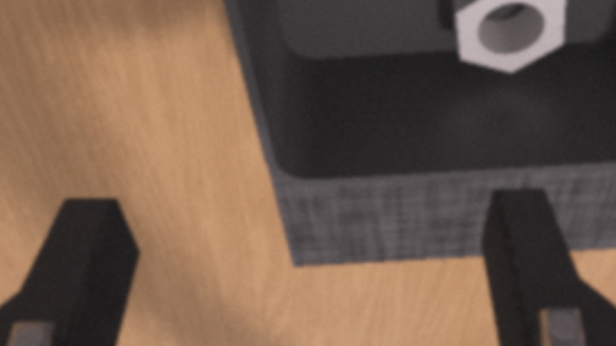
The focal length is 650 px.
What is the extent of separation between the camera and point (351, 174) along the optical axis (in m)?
0.231

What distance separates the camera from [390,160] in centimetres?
23.2

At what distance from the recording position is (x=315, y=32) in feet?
0.851

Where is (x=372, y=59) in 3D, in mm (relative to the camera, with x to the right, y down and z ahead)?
(27, -47, 266)

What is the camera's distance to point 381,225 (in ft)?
1.229

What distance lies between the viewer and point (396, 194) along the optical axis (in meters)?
0.350

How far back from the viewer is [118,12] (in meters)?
0.260

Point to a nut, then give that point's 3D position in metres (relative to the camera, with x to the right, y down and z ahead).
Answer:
[518,30], at (0.083, -0.056, 0.244)

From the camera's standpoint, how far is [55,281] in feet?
0.414

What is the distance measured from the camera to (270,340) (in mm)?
498
